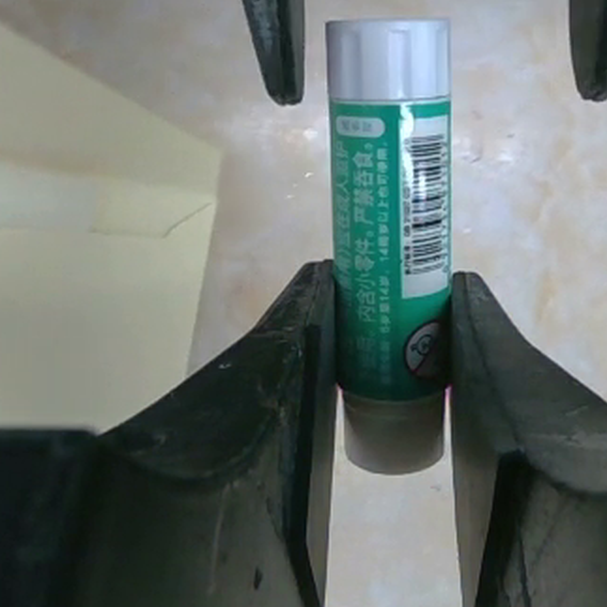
- I'm about to grab the green glue stick. How wide is it?
- 18 mm
- Let me know the length of the green glue stick.
(a) 298 mm
(b) 35 mm
(c) 72 mm
(d) 147 mm
- c
- How far off is the green glue stick at (386, 51) from the small white cap at (391, 427)?
(a) 38 mm
(b) 59 mm
- b
